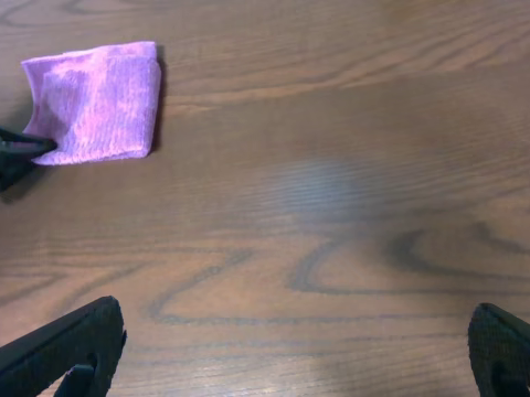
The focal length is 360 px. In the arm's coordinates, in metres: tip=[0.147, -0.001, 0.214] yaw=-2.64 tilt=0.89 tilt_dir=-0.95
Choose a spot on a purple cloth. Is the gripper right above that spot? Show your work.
Purple cloth: pixel (95, 84)
Going straight down, the gripper lands at: (332, 357)
Gap right in the image ≈ -0.266 m
Gap up in the image ≈ 0.291 m
Image right, in the arm's axes = (cos(yaw), sin(yaw)) = (cos(-2.64), sin(-2.64)) = (-0.877, -0.481)
Image up, in the arm's axes = (-sin(yaw), cos(yaw)) = (0.481, -0.877)
Move = gap right × image right + gap up × image up = -0.266 × (-0.877, -0.481) + 0.291 × (0.481, -0.877) = (0.373, -0.127) m
New position = tip + move = (0.147, -0.001) + (0.373, -0.127) = (0.520, -0.128) m
Length of the move = √(0.373² + (-0.127)²) = 0.394 m
Lined up (within 0.02 m)? 0.394 ≥ 0.02, so no
